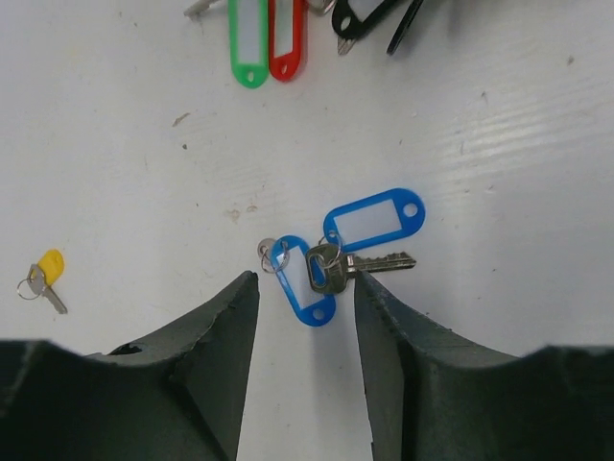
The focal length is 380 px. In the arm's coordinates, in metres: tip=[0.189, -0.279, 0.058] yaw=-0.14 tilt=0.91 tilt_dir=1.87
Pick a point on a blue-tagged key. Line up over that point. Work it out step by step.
Blue-tagged key: pixel (314, 307)
Going straight down, the gripper lands at: (343, 267)
Offset right in the picture ≈ -0.017 m
Offset up in the picture ≈ -0.023 m
Picture right, in the arm's axes = (cos(yaw), sin(yaw)) = (cos(-0.14), sin(-0.14)) = (0.990, -0.140)
Picture up, in the arm's axes = (-sin(yaw), cos(yaw)) = (0.140, 0.990)
Move = offset right × picture right + offset up × picture up = -0.017 × (0.990, -0.140) + (-0.023) × (0.140, 0.990) = (-0.020, -0.020) m
New position = tip + move = (0.189, -0.279) + (-0.020, -0.020) = (0.169, -0.299) m
Length of the move = √((-0.020)² + (-0.020)²) = 0.028 m
Lined up before moving (within 0.02 m)? 0.028 ≥ 0.02, so no
